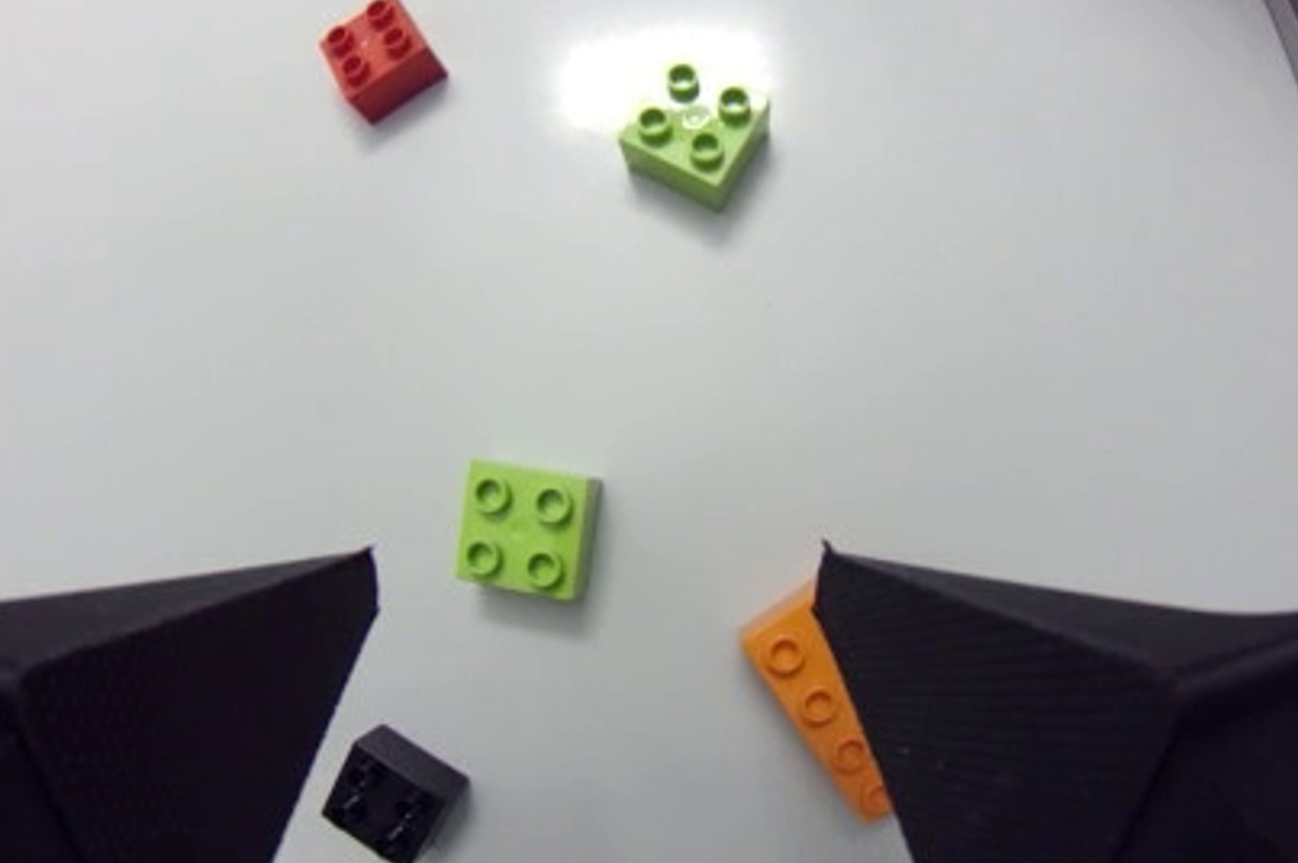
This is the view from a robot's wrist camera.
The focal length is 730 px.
The span of the small green brick at 529,529 from edge to edge is 0.034 m.
The distance from the camera to the long orange brick at 819,700 is 0.159 m.
The camera's distance to the black brick at 388,800 comes out to 0.175 m.
